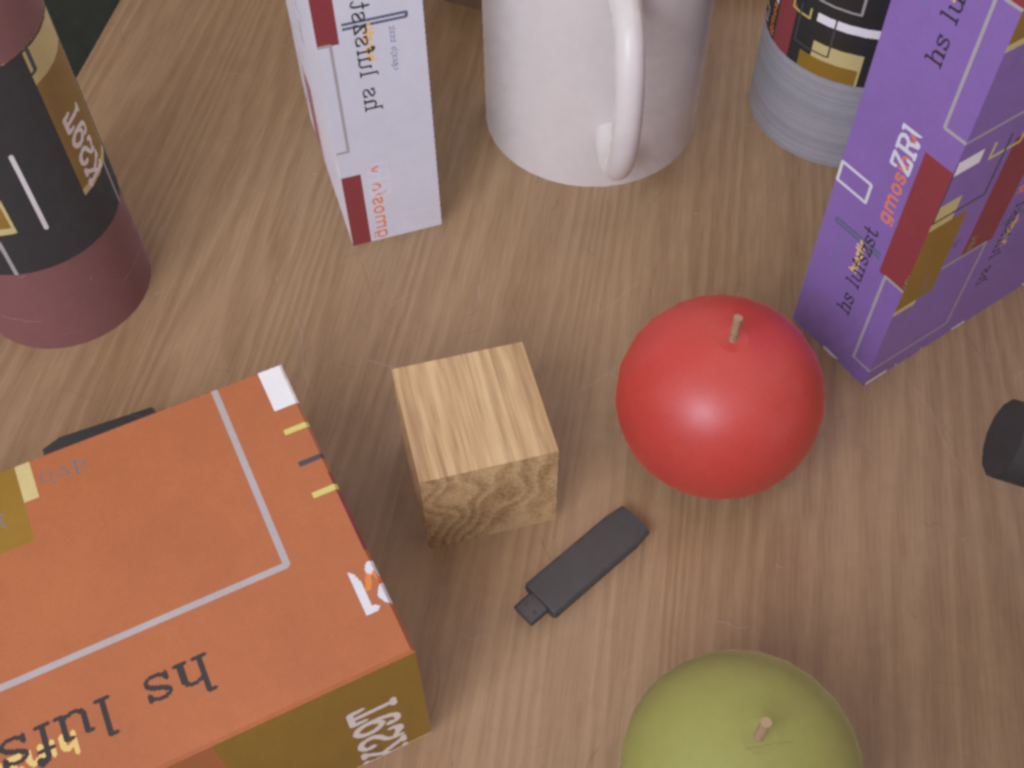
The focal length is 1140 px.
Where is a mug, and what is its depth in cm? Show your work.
Location: (575, 79)
Endpoints: (485, 93), (698, 93)
Size in pixels = 698 - 485 = 213 px
Real size ≈ 8.2 cm
Distance = focal length × real size / size in pixels = 1140 × 8.2 / 213 = 43.9 cm
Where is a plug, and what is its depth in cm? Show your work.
Location: (581, 565)
Endpoints: (522, 617), (636, 518)
Size in pixels = √((636 - 522)² + (617 - 518)²) = 151 px
Real size ≈ 4.8 cm
Distance = focal length × real size / size in pixels = 1140 × 4.8 / 151 = 36.2 cm
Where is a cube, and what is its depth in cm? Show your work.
Location: (477, 444)
Endpoints: (459, 355), (501, 531)
Size in pixels = √((501 - 459)² + (531 - 355)²) = 181 px
Real size ≈ 5.7 cm
Distance = focal length × real size / size in pixels = 1140 × 5.7 / 181 = 35.9 cm
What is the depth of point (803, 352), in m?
0.334
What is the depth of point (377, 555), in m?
0.354
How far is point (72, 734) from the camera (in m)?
0.261
